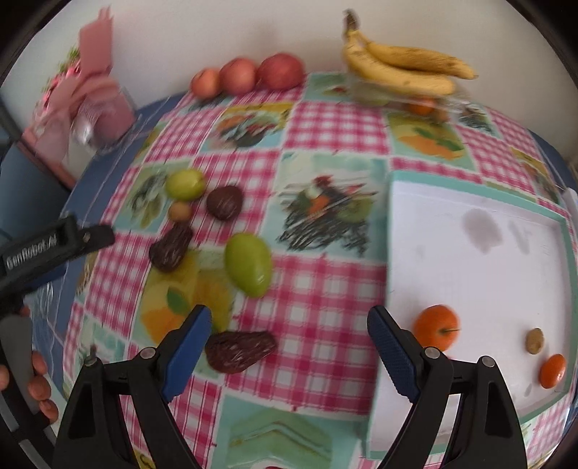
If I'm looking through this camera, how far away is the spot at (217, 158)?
26.0cm, roughly.
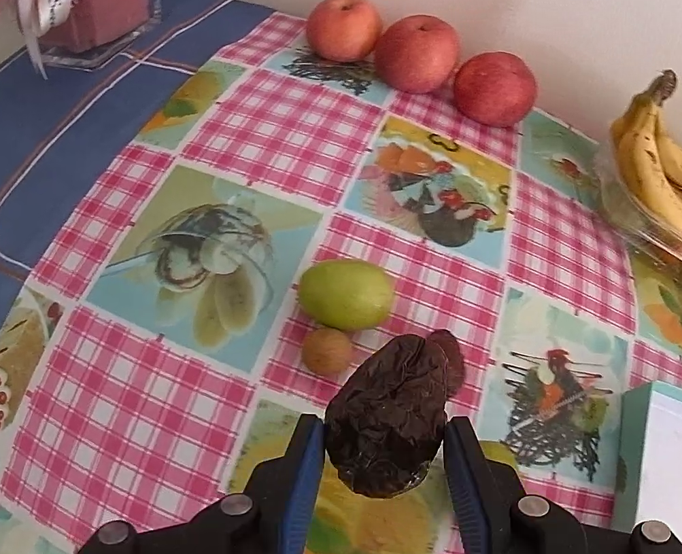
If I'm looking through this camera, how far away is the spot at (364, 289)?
21.4cm, roughly.
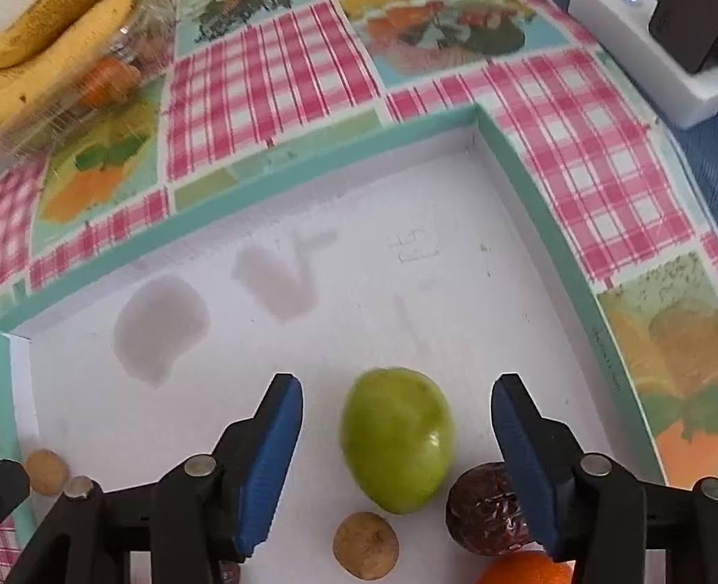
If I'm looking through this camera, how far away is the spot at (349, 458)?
14.1cm, roughly.
